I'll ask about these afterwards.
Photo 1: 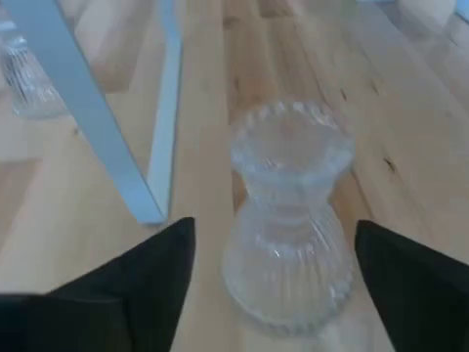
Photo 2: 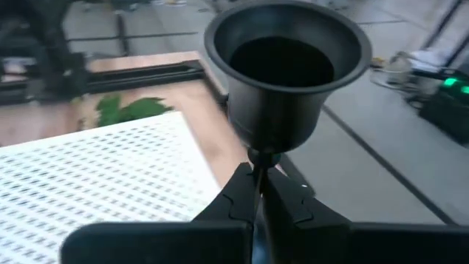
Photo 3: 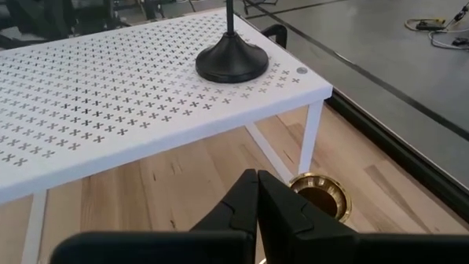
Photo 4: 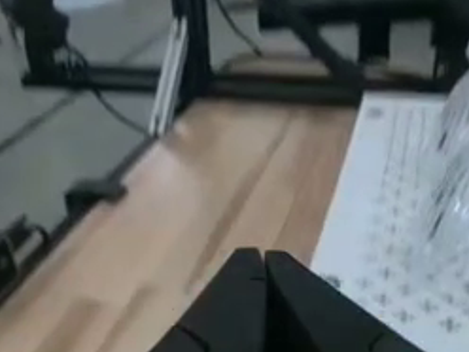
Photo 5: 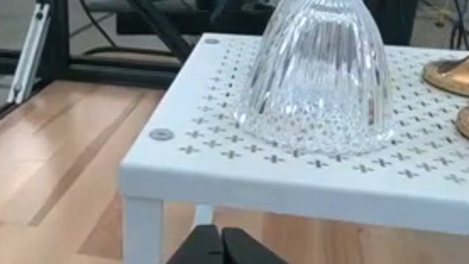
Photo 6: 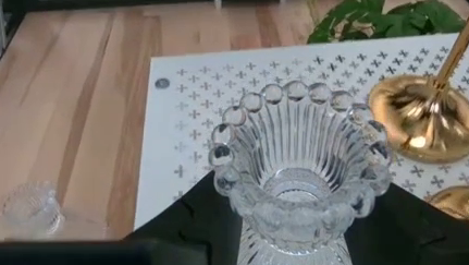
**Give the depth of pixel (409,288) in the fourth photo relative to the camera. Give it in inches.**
About 9.3 in.

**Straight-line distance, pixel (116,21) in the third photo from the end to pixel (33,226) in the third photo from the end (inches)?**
About 128.6 in.

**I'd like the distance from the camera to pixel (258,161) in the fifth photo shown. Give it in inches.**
About 7.9 in.

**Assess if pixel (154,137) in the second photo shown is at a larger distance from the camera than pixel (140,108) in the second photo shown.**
No.

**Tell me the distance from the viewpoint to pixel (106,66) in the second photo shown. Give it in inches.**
About 27.0 in.

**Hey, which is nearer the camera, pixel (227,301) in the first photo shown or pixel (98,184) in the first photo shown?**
Pixel (227,301) in the first photo shown.

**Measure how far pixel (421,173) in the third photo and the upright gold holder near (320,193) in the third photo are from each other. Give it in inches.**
About 10.1 in.

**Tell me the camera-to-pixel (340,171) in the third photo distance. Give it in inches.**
About 13.2 in.

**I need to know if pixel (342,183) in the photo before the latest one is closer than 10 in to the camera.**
Yes.

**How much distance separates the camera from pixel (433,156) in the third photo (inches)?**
About 55.9 in.

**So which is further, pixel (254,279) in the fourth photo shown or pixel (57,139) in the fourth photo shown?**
Pixel (57,139) in the fourth photo shown.

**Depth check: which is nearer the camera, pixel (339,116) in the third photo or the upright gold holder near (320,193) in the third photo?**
The upright gold holder near (320,193) in the third photo.

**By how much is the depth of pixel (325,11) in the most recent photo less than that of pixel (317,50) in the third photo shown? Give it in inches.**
73.1 in.

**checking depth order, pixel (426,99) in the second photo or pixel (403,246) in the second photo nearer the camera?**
Pixel (403,246) in the second photo.

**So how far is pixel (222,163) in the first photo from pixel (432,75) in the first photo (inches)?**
About 7.5 in.

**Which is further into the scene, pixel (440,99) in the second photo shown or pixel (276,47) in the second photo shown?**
Pixel (440,99) in the second photo shown.

